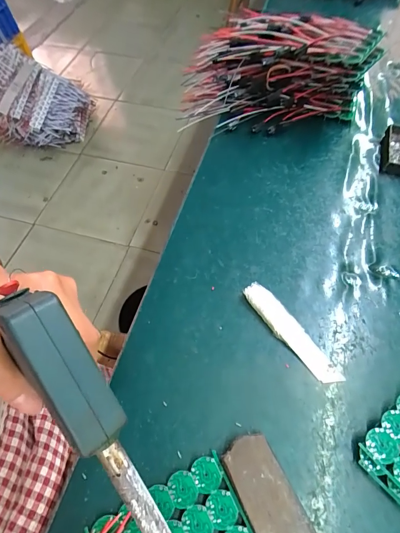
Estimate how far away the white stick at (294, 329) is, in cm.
27.7
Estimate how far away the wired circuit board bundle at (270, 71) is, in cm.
39.0
